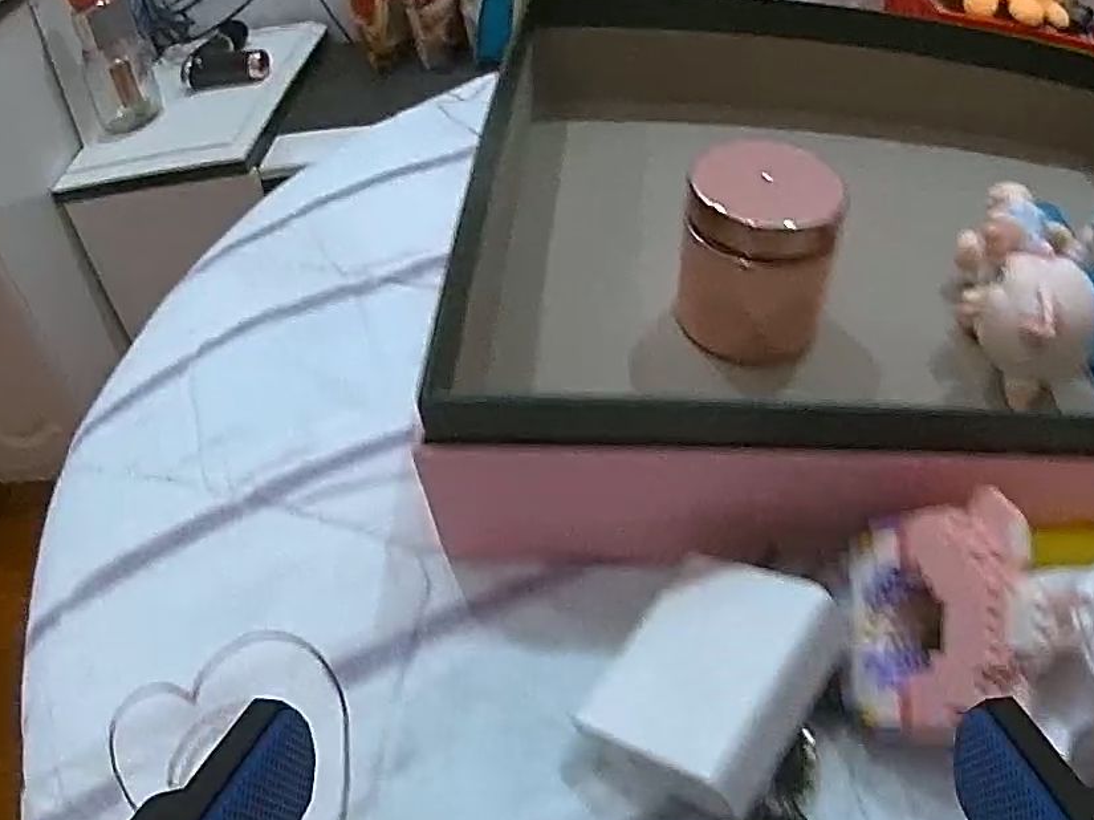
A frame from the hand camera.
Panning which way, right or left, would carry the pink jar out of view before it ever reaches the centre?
left
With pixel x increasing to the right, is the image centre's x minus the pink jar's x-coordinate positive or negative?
negative
